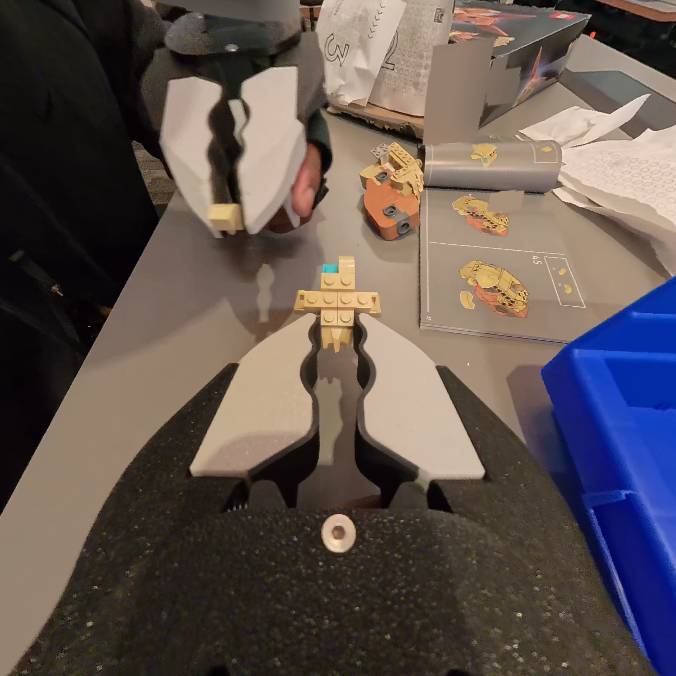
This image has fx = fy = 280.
Question: Need the closer of point [302, 188] and the open instruction booklet near [494, 270] to the camera.
Answer: point [302, 188]

Question: From this vantage point, how far off is the cross-shaped tan brick assembly near [338, 298]? [millimeters]
Answer: 135

Question: Is point [672, 87] in excess of 200 mm from the lens?
Answer: yes

Question: At what distance from the camera does point [42, 520] appear? [millimeters]
Answer: 145

Question: What is the depth value of the grey table near [164, 329]? [millimeters]
Answer: 212

Question: How far off is point [385, 254] from whoever took this picture? [millimeters]
Answer: 254

Question: what is distance of point [487, 21] to the camera
[millimeters]
Answer: 412

Question: Depth of point [156, 262] from the viewer? [millimeters]
Answer: 252

